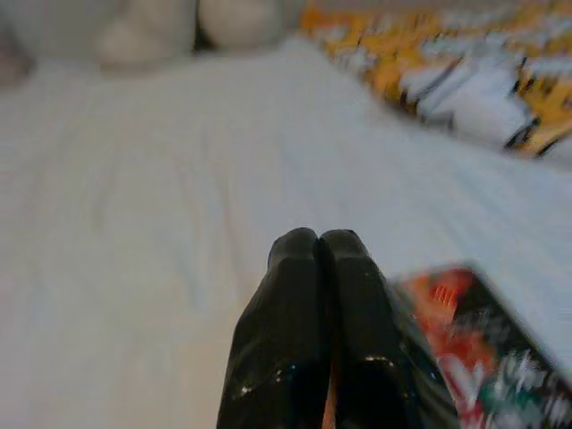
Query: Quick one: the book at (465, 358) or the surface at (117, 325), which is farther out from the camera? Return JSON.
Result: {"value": "surface at (117, 325)"}
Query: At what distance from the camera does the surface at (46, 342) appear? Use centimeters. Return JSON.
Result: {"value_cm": 24.4}
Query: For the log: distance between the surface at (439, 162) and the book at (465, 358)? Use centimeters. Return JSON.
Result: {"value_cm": 24.2}
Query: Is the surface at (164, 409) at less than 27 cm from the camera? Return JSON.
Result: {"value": true}
